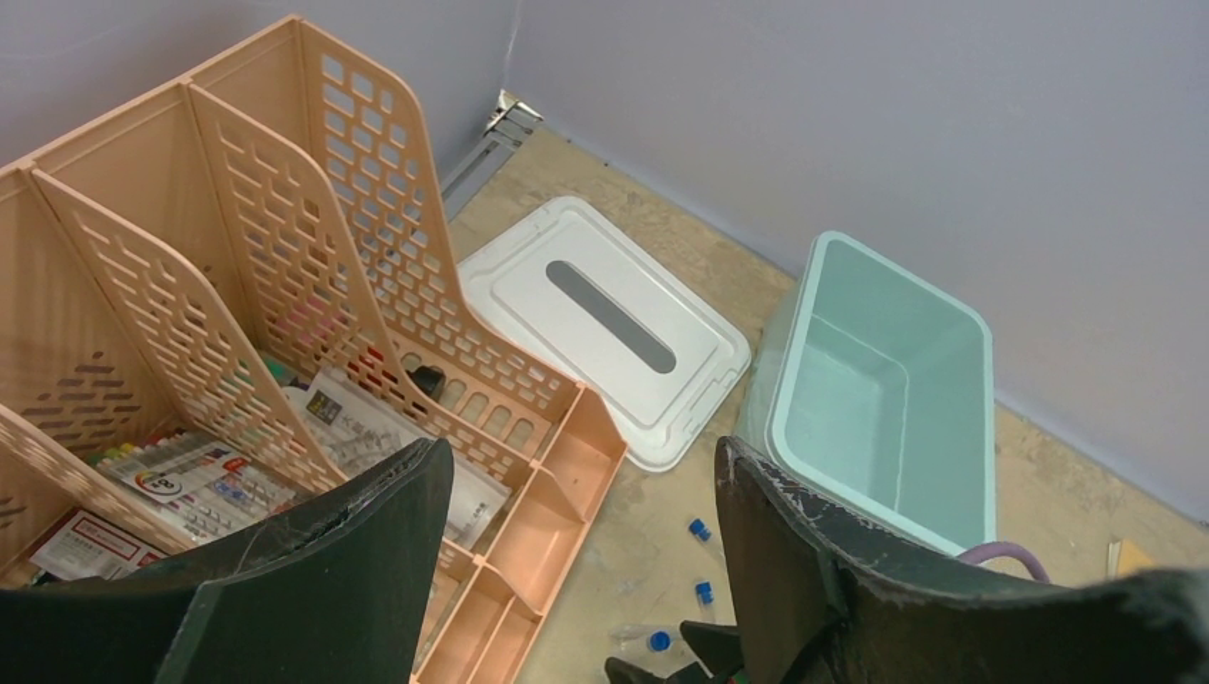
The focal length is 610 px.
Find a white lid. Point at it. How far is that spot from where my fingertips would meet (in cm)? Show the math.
Where the fingertips would meet: at (581, 451), depth: about 14.8 cm
White lid: at (565, 285), depth: about 64.2 cm
Forward = object depth - fingertip depth = 64.2 - 14.8 = 49.4 cm
Right of the fingertips: about -4.3 cm
Down from the fingertips: about -9.0 cm
Distance = sqrt(forward^2 + right^2 + down^2) = sqrt(49.4^2 + (-4.3)^2 + (-9.0)^2) = 50.4 cm
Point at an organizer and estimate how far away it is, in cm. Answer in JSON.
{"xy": [224, 231], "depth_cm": 38.3}
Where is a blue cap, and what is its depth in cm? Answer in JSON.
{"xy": [660, 640], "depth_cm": 49.5}
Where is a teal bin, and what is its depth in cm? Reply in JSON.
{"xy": [867, 413], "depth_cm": 71.0}
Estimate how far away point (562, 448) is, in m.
0.56
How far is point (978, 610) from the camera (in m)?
0.04
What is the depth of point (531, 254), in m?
0.65
